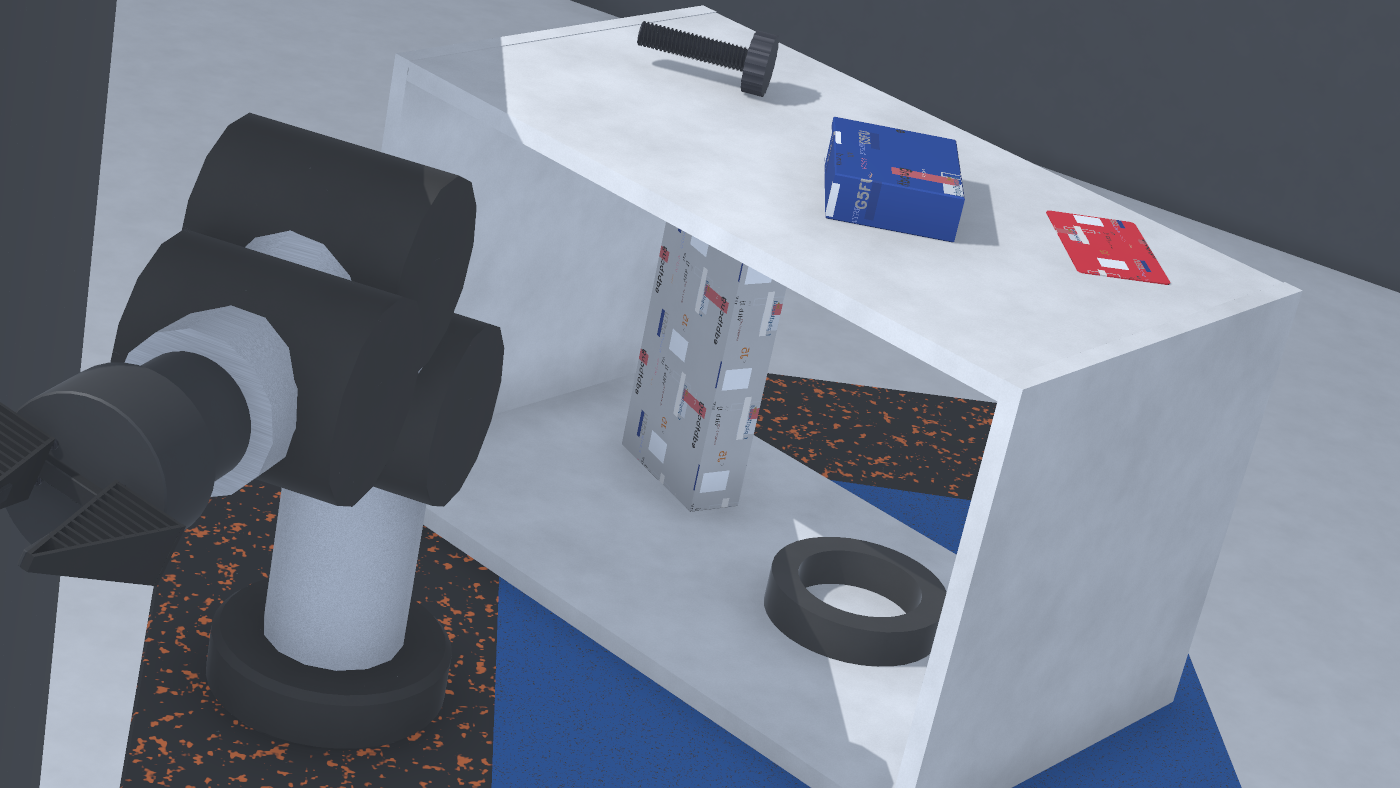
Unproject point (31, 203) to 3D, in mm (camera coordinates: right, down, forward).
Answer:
(-332, -95, 1331)

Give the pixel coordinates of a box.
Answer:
[893, 179]

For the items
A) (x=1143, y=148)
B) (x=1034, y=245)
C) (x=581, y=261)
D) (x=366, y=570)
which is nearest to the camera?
(x=366, y=570)

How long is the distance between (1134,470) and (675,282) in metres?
0.368

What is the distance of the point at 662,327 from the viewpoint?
1.711m

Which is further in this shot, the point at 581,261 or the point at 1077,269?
the point at 581,261

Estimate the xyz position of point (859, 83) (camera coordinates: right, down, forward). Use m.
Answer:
(0.100, -0.195, 1.687)

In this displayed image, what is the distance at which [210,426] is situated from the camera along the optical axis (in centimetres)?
110.8

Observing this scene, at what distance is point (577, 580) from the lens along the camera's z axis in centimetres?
159.9

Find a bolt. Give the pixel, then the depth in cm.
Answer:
(720, 54), 162.1 cm

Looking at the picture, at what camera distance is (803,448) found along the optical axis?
1842mm

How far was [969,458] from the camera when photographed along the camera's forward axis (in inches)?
73.88

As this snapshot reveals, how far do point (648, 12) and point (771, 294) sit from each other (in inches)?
147.38

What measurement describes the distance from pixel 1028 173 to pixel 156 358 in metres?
0.639

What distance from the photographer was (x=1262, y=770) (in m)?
3.253

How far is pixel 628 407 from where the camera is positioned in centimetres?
181.8

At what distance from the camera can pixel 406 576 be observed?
56.00 inches

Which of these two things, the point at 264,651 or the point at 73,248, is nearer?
the point at 264,651

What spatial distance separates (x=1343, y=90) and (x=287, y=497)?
143.60 inches
